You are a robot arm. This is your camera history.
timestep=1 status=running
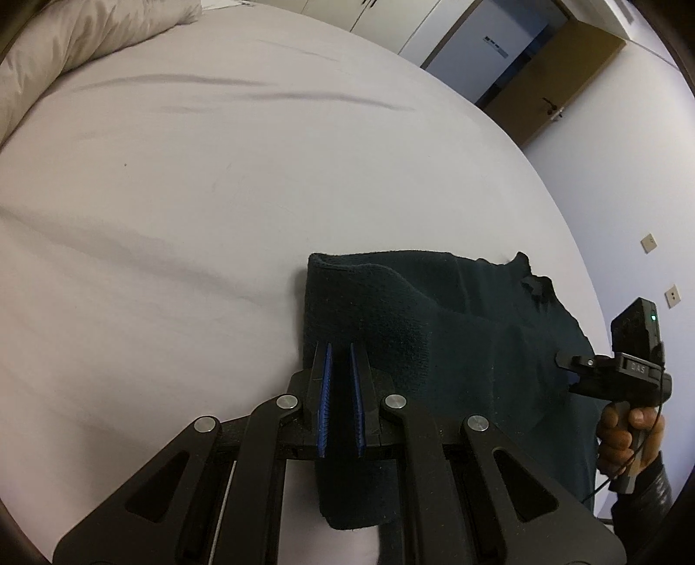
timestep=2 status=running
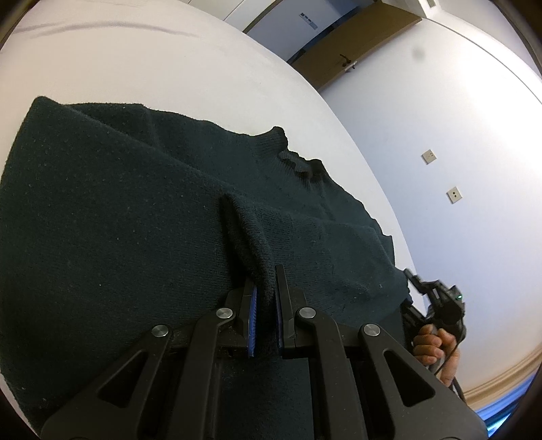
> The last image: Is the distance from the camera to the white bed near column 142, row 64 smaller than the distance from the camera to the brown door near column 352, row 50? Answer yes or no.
Yes.
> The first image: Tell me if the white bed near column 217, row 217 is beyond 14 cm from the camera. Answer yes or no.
Yes.
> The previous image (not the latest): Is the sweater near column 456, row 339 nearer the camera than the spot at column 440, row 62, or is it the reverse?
sweater near column 456, row 339
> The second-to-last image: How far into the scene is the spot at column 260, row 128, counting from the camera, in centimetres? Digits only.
23.9
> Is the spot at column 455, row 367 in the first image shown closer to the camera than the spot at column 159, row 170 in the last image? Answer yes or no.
No.
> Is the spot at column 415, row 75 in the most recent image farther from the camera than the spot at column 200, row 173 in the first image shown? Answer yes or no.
Yes.
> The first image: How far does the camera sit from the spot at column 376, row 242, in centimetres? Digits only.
23.1
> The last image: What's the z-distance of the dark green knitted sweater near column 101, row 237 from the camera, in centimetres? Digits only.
8.3
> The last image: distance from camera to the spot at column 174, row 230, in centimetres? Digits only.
11.1
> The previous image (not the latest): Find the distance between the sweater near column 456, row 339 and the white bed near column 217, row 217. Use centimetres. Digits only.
21.0
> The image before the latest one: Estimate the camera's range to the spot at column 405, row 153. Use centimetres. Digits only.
34.3
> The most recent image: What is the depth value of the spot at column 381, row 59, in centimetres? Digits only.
156.3
